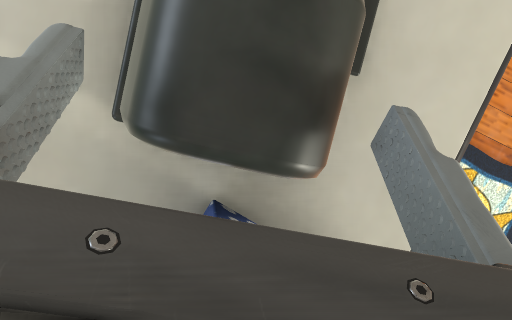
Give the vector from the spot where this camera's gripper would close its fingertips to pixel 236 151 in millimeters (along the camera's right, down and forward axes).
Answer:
(-2, 22, 0)

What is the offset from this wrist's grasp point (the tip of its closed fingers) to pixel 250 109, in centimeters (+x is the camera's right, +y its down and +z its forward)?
(0.3, 0.6, -0.1)

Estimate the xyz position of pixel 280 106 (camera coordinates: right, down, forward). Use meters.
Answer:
(0.009, -0.020, 0.150)

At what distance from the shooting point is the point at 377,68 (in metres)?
0.285

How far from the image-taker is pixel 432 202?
0.119 metres

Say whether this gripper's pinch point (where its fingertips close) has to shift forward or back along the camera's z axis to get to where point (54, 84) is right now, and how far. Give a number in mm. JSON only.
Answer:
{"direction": "back", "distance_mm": 34}

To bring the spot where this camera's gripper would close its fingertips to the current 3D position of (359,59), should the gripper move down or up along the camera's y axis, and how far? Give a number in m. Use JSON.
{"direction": "up", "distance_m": 0.037}

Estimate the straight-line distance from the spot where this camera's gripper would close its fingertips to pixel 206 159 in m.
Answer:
0.028

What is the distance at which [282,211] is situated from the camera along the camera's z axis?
0.953 feet

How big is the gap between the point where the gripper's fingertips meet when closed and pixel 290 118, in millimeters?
20

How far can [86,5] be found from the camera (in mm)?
255

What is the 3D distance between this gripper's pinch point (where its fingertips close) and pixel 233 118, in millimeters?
10

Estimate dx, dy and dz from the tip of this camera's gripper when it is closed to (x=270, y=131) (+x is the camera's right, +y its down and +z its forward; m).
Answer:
(0.010, 0.014, 0.001)

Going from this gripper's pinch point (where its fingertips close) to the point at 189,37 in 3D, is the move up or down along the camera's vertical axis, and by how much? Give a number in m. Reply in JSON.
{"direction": "up", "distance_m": 0.018}

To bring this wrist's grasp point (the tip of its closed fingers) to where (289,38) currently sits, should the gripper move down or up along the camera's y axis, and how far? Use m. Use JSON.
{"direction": "up", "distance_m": 0.019}

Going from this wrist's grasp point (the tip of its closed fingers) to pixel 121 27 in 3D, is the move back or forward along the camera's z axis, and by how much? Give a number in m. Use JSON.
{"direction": "forward", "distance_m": 0.108}

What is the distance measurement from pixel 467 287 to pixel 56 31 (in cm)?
12.8

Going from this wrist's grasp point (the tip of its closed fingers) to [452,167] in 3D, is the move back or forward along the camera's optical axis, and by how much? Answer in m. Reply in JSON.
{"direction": "back", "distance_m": 0.023}

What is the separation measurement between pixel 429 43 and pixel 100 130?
0.760 ft

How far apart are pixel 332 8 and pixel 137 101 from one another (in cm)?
8.0
